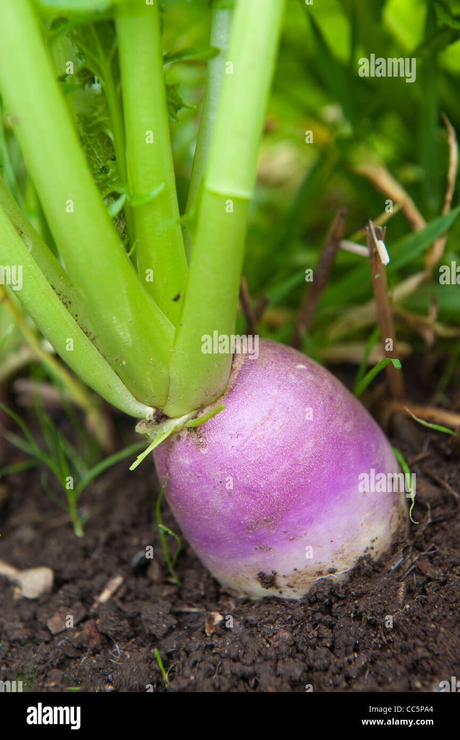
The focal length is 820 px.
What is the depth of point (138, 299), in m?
0.245
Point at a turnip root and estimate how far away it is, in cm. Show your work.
Position in the image: (282, 479)
Edges: (278, 344), (285, 597)
Apparent span = √((285 − 278)² + (597 − 344)²) = 253 px
True span ≈ 7.8 cm
Distance = focal length × true span / apparent span = 820 × 7.8 / 253 = 25.3 cm
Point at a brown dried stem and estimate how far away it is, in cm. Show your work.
Position in the image: (384, 309)
Edges: (370, 221), (397, 397)
Apparent span = √((397 − 370)² + (397 − 221)²) = 178 px
True span ≈ 6.2 cm
Distance = focal length × true span / apparent span = 820 × 6.2 / 178 = 28.6 cm
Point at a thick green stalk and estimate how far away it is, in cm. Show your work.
Position in the image: (208, 112)
Edges: (188, 258), (226, 7)
Apparent span = √((226 − 188)² + (258 − 7)²) = 254 px
True span ≈ 7.7 cm
Distance = focal length × true span / apparent span = 820 × 7.7 / 254 = 24.9 cm
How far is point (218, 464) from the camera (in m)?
0.250
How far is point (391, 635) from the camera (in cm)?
23.7
